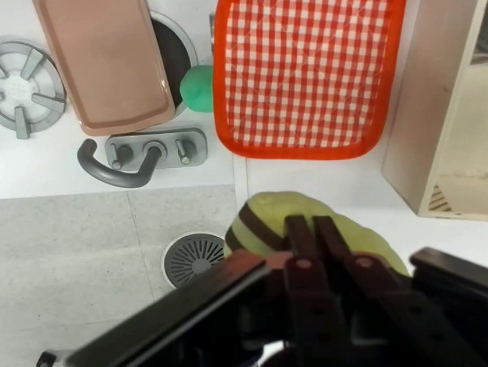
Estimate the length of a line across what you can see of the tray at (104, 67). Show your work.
Actual span ~ 14.7 cm
Edges: (58, 69), (156, 41)
Apparent span = sqrt((156 - 58)**2 + (69 - 41)**2) = 102 px
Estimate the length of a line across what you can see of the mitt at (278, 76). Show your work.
Actual span ~ 10.7 cm
Edges: (213, 76), (393, 76)
Apparent span = 393 - 213 = 180 px
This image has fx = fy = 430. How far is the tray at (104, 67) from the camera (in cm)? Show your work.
Distance = focal length * actual span / apparent span = 430 * 14.7 / 102 = 62.0 cm
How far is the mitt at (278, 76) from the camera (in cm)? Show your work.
Distance = focal length * actual span / apparent span = 430 * 10.7 / 180 = 25.6 cm
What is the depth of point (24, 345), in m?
1.469
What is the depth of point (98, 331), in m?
1.439
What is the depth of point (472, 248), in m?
0.308
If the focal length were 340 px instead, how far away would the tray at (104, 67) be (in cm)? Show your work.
Distance = focal length * actual span / apparent span = 340 * 14.7 / 102 = 49.0 cm
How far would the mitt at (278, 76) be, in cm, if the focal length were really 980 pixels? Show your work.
Distance = focal length * actual span / apparent span = 980 * 10.7 / 180 = 58.3 cm
